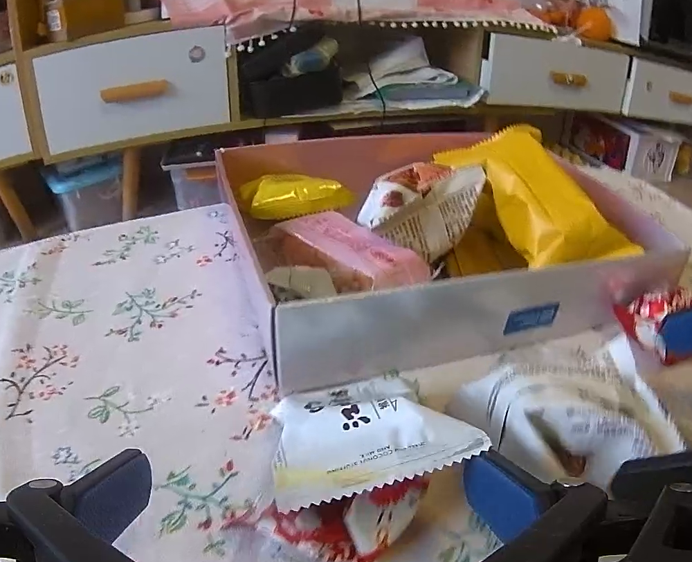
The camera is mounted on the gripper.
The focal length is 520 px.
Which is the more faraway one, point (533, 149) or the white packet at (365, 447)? Point (533, 149) lies farther out.
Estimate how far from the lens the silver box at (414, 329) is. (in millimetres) Around 222 millimetres.
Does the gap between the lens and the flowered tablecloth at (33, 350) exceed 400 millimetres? No.
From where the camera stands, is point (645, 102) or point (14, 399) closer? Point (14, 399) is nearer.
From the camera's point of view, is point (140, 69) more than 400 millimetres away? Yes.
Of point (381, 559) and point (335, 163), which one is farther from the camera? It would be point (335, 163).
